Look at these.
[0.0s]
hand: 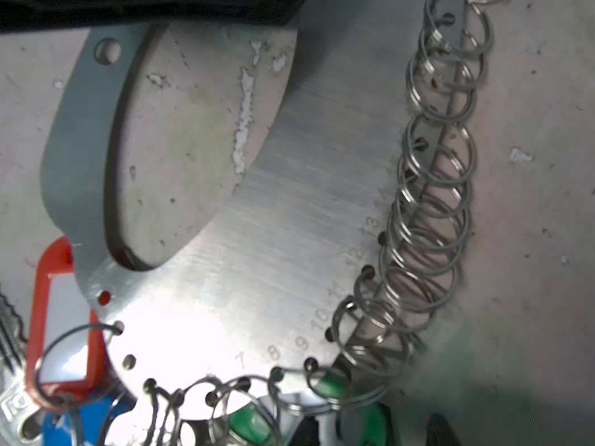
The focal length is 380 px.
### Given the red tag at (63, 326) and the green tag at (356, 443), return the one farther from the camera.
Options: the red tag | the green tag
the red tag

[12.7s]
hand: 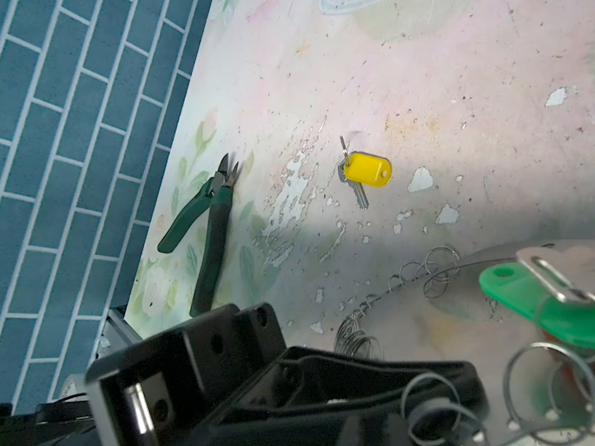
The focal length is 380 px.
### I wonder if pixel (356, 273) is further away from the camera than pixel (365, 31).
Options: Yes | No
No

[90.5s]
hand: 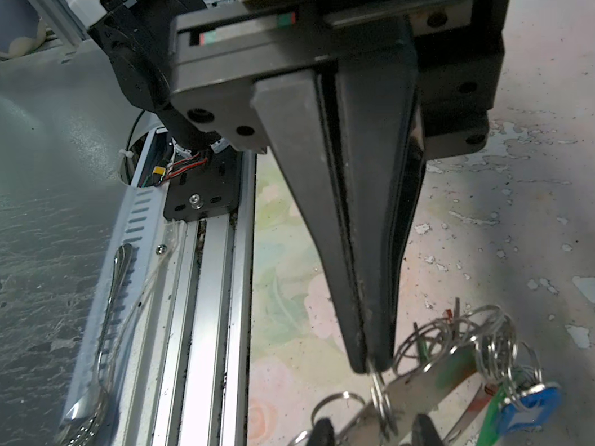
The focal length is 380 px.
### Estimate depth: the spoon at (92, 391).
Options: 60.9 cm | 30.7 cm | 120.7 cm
30.7 cm

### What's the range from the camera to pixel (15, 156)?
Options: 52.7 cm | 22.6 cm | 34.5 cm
52.7 cm

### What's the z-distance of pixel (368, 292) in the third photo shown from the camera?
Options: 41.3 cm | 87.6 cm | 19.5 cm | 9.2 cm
9.2 cm

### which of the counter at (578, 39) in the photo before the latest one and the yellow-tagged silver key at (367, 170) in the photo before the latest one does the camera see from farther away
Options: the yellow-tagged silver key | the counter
the yellow-tagged silver key

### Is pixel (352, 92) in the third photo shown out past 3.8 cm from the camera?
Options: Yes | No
Yes

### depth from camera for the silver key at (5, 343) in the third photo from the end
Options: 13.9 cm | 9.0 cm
13.9 cm

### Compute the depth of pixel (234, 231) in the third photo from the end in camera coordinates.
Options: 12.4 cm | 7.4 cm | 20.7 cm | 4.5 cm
12.4 cm

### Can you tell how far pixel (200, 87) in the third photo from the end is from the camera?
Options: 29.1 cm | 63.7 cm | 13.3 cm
13.3 cm

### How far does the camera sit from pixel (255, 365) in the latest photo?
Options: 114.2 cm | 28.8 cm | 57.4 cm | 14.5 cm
28.8 cm

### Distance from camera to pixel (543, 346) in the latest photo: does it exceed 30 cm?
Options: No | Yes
No

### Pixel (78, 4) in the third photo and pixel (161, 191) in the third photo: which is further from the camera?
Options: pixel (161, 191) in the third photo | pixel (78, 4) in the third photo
pixel (161, 191) in the third photo

